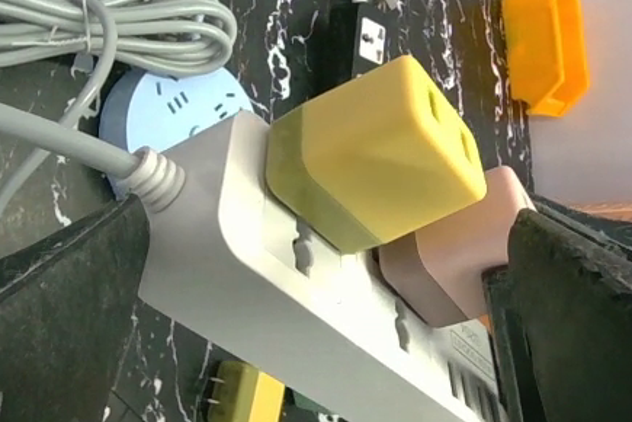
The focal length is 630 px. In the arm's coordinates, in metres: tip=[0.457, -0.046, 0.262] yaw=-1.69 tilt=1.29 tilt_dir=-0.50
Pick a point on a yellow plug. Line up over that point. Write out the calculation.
Yellow plug: pixel (246, 397)
Where the gripper would land: (277, 212)
Error right in the image ≈ 0.195 m, ignoring height (the point only appears left of the landing spot because of the viewpoint)
Error up in the image ≈ -0.092 m
Image right, in the arm's axes = (cos(yaw), sin(yaw)) = (cos(-1.69), sin(-1.69)) = (-0.119, -0.993)
Image up, in the arm's axes = (-sin(yaw), cos(yaw)) = (0.993, -0.119)
Move = error right × image right + error up × image up = 0.195 × (-0.119, -0.993) + (-0.092) × (0.993, -0.119) = (-0.115, -0.183) m
Goal = tip + move = (0.457, -0.046) + (-0.115, -0.183) = (0.342, -0.229) m
Distance to move = √((-0.115)² + (-0.183)²) = 0.216 m
Lined up to begin with (within 0.02 m)? 0.216 ≥ 0.02, so no
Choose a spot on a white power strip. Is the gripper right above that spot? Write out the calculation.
White power strip: pixel (294, 303)
Where the gripper would land: (277, 212)
Error right in the image ≈ 0.002 m
Error up in the image ≈ -0.022 m
Image right, in the arm's axes = (cos(yaw), sin(yaw)) = (cos(-1.69), sin(-1.69)) = (-0.119, -0.993)
Image up, in the arm's axes = (-sin(yaw), cos(yaw)) = (0.993, -0.119)
Move = error right × image right + error up × image up = 0.002 × (-0.119, -0.993) + (-0.022) × (0.993, -0.119) = (-0.022, 0.001) m
Goal = tip + move = (0.457, -0.046) + (-0.022, 0.001) = (0.435, -0.045) m
Distance to move = √((-0.022)² + 0.001²) = 0.022 m
Lined up (within 0.02 m)? 0.022 ≥ 0.02, so no
